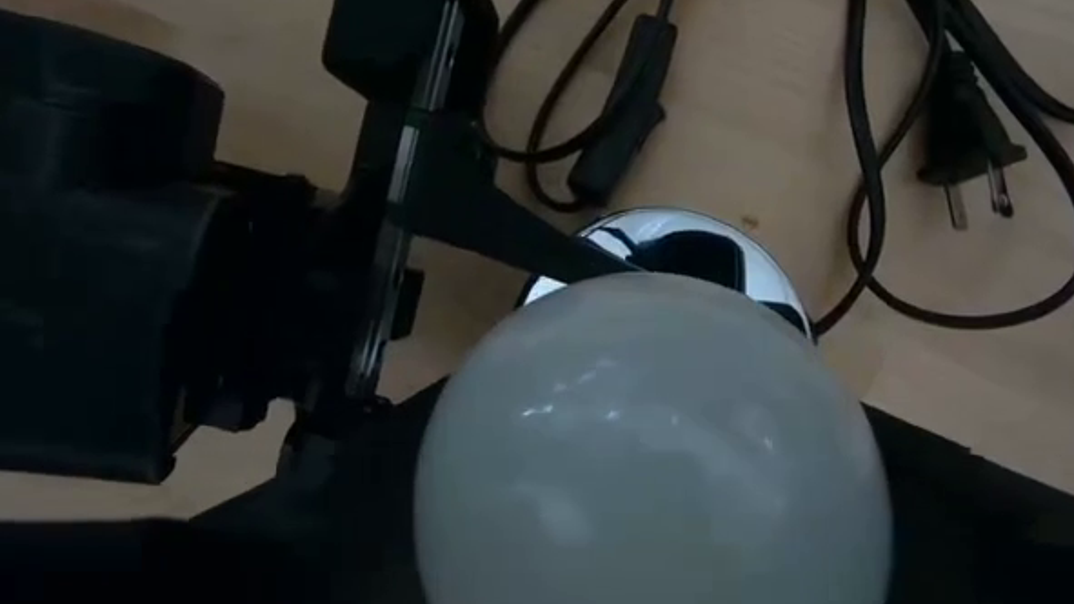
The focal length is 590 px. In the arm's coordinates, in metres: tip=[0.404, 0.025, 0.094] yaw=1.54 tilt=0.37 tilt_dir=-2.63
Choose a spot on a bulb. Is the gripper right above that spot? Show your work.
Bulb: at (649, 442)
Where the gripper would land: (627, 390)
Gap right in the image ~ 0.007 m
Gap up in the image ~ 0.004 m
Image right, in the arm's axes = (cos(yaw), sin(yaw)) = (cos(1.54), sin(1.54)) = (0.031, 1.000)
Image up, in the arm's axes = (-sin(yaw), cos(yaw)) = (-1.000, 0.031)
Move = gap right * image right + gap up * image up = 0.007 * (0.031, 1.000) + 0.004 * (-1.000, 0.031) = (-0.004, 0.007) m
New position = tip + move = (0.404, 0.025) + (-0.004, 0.007) = (0.400, 0.032) m
Length of the move = sqrt((-0.004)**2 + 0.007**2) = 0.008 m
Lined up (within 0.02 m)? 0.008 < 0.02, so yes
